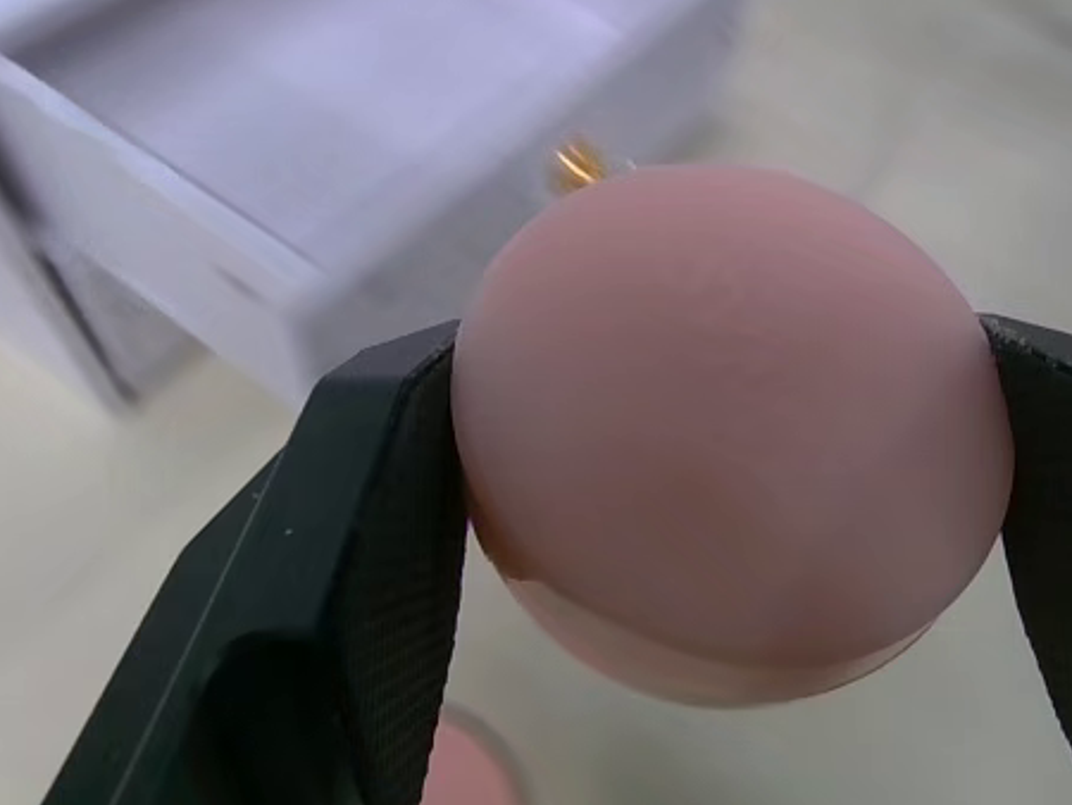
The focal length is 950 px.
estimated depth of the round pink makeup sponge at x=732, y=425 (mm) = 83
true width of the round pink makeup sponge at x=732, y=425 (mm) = 51
